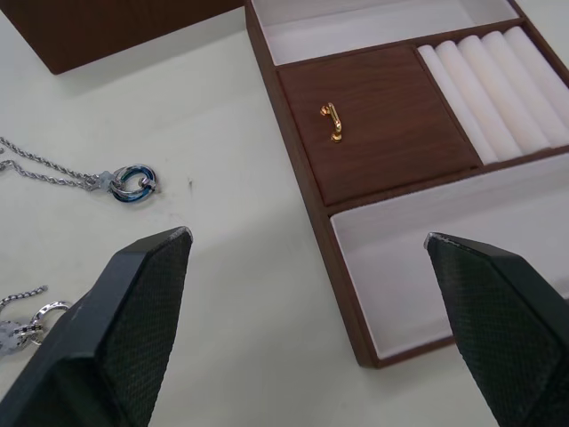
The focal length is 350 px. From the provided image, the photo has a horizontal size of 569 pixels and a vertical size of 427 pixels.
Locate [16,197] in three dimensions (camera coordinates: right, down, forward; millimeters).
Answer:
(-139, -9, 179)

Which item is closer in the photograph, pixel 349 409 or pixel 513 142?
pixel 349 409

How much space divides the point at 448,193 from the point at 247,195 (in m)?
0.106

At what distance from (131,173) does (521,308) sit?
179mm

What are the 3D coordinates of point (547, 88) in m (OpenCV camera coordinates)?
(0.138, -0.066, 0.179)

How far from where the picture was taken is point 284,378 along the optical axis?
14.4cm

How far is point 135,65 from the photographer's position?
0.702ft

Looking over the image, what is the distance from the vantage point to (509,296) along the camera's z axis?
0.222ft

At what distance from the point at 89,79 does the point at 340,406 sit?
0.740 ft

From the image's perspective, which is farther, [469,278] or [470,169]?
[470,169]

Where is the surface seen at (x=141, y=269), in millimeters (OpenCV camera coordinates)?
(-29, 11, 70)

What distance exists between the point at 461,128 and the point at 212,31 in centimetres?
16.3

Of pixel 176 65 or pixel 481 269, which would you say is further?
pixel 176 65

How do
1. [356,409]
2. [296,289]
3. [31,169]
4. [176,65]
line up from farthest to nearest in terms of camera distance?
[176,65]
[31,169]
[296,289]
[356,409]

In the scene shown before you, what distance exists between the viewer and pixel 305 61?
0.600ft

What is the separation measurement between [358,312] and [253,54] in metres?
0.168

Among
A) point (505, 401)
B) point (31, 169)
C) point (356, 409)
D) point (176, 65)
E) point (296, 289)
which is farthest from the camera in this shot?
point (176, 65)

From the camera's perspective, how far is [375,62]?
0.186 meters

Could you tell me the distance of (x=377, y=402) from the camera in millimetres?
139

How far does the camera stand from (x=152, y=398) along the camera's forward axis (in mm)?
73

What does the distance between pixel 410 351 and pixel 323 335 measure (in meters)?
0.037

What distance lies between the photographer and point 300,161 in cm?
16.3

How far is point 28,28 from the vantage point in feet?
0.580
